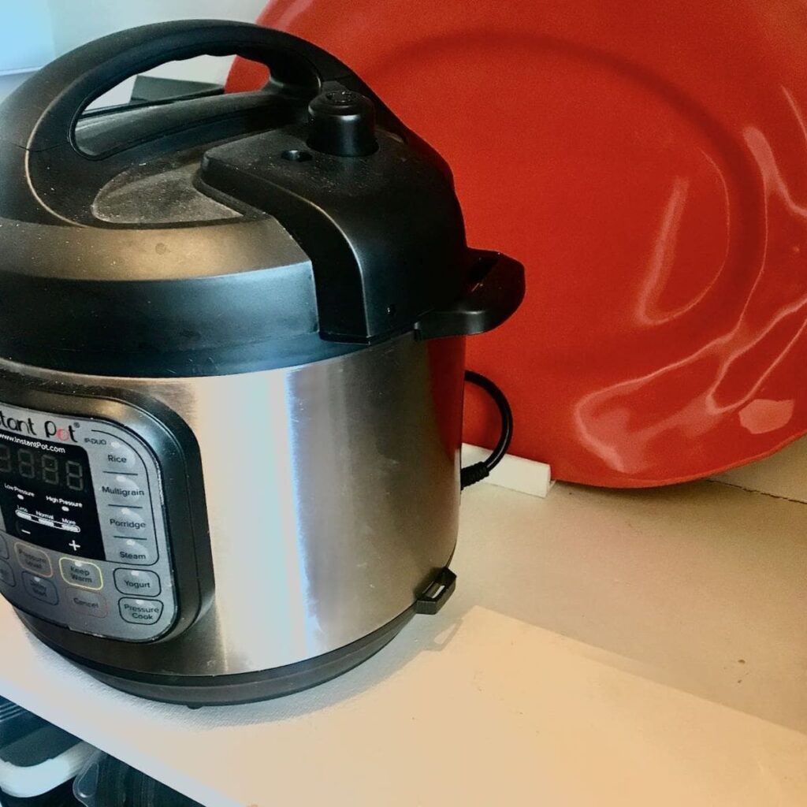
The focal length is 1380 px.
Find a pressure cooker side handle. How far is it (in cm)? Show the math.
Location: (479, 299)
Edge pixels: (418, 338), (522, 265)
Span in the image = √((522 − 418)² + (338 − 265)²) = 127 px
True span ≈ 6.3 cm
Depth = focal length × true span ÷ span in the image = 1380 × 6.3 ÷ 127 = 68.5 cm
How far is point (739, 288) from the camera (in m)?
0.89
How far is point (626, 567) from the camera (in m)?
0.89
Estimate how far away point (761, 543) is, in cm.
92.9
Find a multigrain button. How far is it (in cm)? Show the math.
Location: (122, 489)
Edge pixels: (95, 485), (146, 493)
Span in the image = √((146 − 95)² + (493 − 485)²) = 52 px
True span ≈ 2.5 cm
Depth = focal length × true span ÷ span in the image = 1380 × 2.5 ÷ 52 = 66.3 cm
